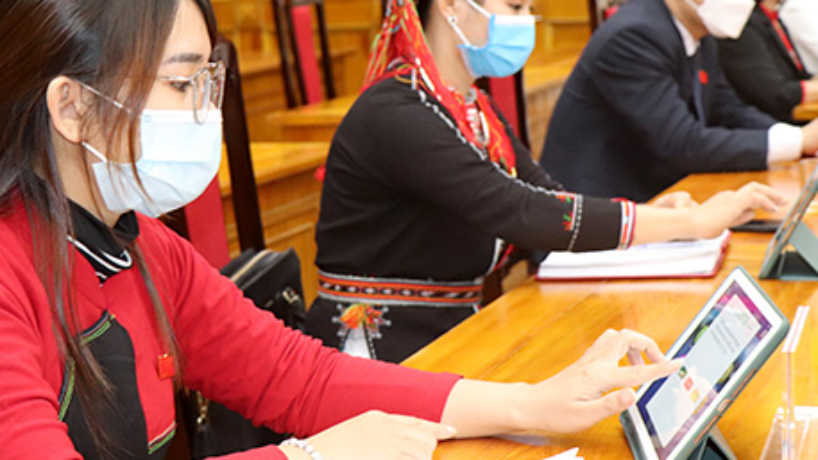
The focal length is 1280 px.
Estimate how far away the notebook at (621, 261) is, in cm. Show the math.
Endpoints: (535, 277), (723, 253)
Physical size ≈ 29.8 cm
Size in the image = sqrt((723 - 535)^2 + (277 - 253)^2) = 190 px
Distance = focal length * physical size / size in the image = 1280 * 29.8 / 190 = 200.8 cm
